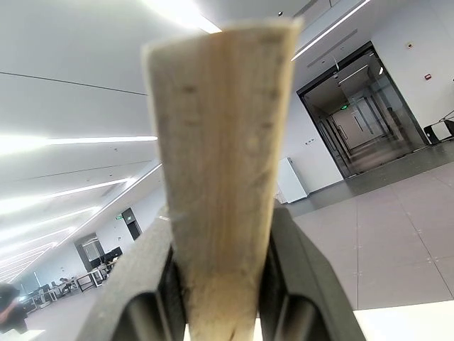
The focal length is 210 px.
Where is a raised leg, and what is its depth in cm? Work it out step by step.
Pixel: (219, 177)
Endpoints: (185, 296), (225, 28)
Size in pixels = sqrt((225 - 185)^2 + (296 - 28)^2) = 271 px
Actual size ≈ 6.7 cm
Depth = focal length * actual size / size in pixels = 210 * 6.7 / 271 = 5.2 cm
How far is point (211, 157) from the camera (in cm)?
5.0
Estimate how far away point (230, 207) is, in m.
0.055
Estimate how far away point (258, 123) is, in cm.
4.8
